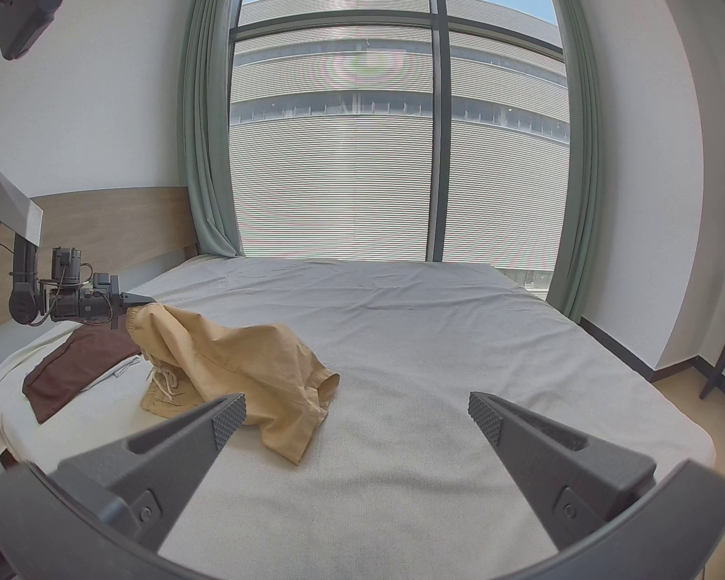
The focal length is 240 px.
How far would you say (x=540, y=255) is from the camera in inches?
56.78

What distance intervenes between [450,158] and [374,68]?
768mm

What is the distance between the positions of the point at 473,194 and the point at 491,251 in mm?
389

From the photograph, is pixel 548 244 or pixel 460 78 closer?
pixel 460 78

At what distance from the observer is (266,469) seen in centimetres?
29.8

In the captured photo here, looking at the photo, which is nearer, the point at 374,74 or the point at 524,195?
the point at 374,74

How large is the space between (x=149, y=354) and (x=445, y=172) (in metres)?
1.528

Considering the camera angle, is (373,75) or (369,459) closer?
(369,459)

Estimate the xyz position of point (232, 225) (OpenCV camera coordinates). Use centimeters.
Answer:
(-84.1, -41.3, 139.6)

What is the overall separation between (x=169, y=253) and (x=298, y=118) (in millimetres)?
1158

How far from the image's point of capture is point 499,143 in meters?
1.221

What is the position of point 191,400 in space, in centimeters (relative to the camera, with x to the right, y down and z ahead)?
(-32.8, 21.9, 38.2)

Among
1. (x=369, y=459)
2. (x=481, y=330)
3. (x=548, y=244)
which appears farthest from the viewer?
(x=548, y=244)

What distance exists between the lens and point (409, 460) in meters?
0.321

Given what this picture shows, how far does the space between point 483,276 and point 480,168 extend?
2.243ft

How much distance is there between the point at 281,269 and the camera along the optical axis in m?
1.230

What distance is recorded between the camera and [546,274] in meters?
1.486

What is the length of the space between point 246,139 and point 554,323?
6.199ft

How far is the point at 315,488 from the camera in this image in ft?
0.915

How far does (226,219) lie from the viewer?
1369 millimetres

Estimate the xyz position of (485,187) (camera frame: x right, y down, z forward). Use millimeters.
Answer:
(769, -628, 1323)

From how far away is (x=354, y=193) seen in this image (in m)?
1.450

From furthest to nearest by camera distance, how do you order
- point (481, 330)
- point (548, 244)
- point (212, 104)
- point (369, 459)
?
1. point (548, 244)
2. point (212, 104)
3. point (481, 330)
4. point (369, 459)
